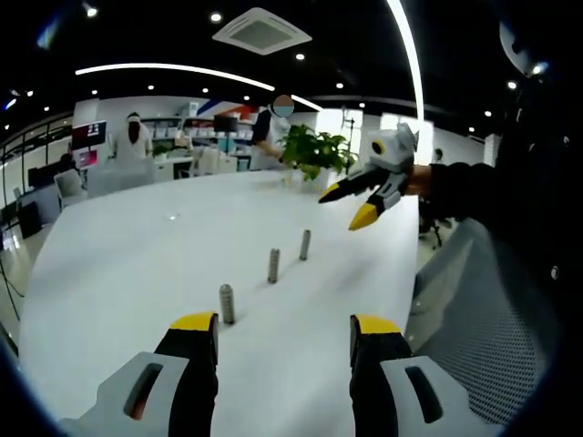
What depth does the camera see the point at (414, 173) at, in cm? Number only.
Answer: 27.6
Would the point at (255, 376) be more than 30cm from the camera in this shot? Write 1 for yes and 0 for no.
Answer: 0
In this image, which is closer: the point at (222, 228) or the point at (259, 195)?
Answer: point at (222, 228)
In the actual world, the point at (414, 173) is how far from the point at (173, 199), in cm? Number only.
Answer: 75.4
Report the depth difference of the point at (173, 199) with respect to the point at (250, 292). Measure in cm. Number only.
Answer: 37.4
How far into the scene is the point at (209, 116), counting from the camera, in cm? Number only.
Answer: 403.7
